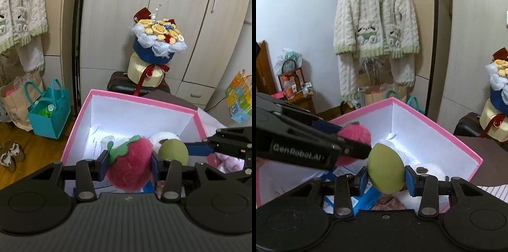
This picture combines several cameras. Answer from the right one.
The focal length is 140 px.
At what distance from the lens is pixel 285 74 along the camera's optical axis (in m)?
0.981

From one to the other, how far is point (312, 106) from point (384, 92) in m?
0.582

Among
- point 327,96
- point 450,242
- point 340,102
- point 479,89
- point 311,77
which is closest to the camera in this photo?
point 450,242

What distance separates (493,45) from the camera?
1.584 feet

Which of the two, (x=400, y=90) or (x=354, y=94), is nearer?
(x=354, y=94)

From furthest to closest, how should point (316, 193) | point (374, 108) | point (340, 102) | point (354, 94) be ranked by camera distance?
point (340, 102) → point (354, 94) → point (374, 108) → point (316, 193)

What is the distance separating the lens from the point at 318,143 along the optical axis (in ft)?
0.315

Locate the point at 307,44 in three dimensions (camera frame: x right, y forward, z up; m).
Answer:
(-0.690, 1.051, 0.765)

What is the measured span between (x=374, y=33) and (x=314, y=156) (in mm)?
849

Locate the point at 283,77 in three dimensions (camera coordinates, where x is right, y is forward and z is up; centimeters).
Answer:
(-85.2, 98.6, 44.1)

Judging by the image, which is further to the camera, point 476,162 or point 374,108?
point 374,108

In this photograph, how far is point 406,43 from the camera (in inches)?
33.10

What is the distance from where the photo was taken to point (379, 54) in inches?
31.82

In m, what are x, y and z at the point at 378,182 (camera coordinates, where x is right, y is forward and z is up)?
(-0.003, 0.127, -0.052)

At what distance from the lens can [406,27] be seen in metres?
0.784

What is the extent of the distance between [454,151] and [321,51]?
4.647 ft

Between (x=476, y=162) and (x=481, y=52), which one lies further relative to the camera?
(x=481, y=52)

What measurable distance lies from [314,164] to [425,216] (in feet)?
0.266

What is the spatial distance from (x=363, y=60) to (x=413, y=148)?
1287 mm

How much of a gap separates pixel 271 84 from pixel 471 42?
5.165 ft

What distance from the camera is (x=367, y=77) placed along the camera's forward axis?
140.5 centimetres

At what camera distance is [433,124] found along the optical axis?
226 mm

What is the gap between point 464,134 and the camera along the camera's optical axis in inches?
25.22
